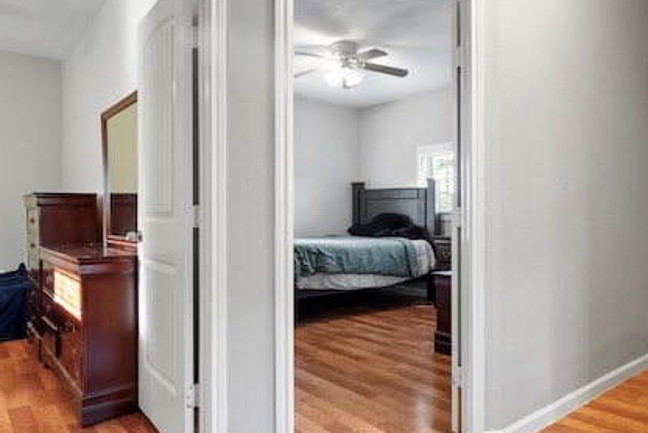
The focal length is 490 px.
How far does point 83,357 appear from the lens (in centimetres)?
250

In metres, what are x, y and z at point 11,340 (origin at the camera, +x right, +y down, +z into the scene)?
(-2.45, 0.99, 4.21)

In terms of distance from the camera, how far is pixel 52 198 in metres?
3.88

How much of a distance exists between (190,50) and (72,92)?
3786 mm

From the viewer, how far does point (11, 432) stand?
244cm

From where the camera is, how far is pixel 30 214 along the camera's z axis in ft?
14.0

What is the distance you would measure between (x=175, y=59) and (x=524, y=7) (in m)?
1.54

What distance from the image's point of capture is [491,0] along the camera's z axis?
6.65ft

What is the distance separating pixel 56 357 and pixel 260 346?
1727 mm

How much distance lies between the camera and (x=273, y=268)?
1944 millimetres

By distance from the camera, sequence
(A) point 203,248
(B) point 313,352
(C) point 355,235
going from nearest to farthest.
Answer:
(A) point 203,248
(B) point 313,352
(C) point 355,235

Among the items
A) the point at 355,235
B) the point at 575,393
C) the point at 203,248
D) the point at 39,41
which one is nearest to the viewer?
the point at 203,248

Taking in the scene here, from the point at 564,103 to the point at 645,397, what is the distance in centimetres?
165

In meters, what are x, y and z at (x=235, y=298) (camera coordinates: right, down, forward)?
(-0.32, 0.31, 1.91)

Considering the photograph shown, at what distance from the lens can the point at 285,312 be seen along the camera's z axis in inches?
77.0

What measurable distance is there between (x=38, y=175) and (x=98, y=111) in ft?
6.19

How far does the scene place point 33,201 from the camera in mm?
4035

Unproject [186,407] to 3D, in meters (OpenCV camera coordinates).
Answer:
(-0.53, 0.75, 2.00)

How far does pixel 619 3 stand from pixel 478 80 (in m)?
1.52

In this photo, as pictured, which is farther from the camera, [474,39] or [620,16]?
[620,16]

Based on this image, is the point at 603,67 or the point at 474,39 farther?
the point at 603,67

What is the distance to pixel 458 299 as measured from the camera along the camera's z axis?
2034 mm

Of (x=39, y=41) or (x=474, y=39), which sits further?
(x=39, y=41)
